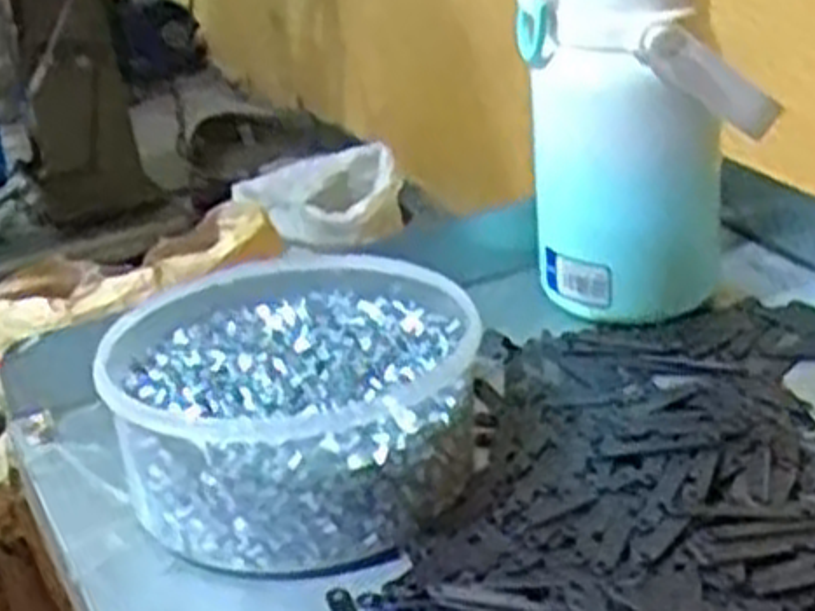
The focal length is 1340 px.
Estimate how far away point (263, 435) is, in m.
0.528
